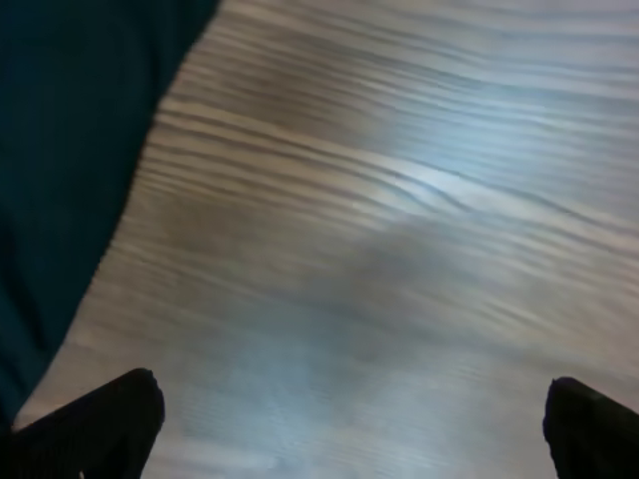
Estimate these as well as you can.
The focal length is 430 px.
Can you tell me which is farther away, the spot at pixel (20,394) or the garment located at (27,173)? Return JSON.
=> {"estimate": "spot at pixel (20,394)"}
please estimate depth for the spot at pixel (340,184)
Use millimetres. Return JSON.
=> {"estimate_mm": 193}
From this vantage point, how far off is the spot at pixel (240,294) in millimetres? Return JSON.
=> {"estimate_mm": 207}
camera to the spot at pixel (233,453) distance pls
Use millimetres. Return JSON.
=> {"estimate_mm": 224}
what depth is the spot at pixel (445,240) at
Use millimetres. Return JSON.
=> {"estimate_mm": 193}
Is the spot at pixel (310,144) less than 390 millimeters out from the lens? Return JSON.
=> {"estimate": true}
